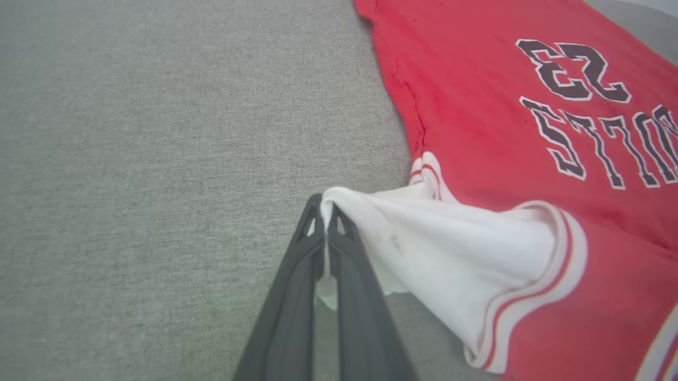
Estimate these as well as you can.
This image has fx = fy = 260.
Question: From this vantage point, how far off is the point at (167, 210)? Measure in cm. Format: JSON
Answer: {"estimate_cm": 13.3}

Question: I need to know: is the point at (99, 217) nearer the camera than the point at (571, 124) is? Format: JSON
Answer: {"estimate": true}

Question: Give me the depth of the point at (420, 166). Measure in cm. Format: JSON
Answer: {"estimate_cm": 15.3}

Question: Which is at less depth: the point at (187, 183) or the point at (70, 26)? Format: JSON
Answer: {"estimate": "point at (187, 183)"}

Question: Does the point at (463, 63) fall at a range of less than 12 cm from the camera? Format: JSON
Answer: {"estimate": false}

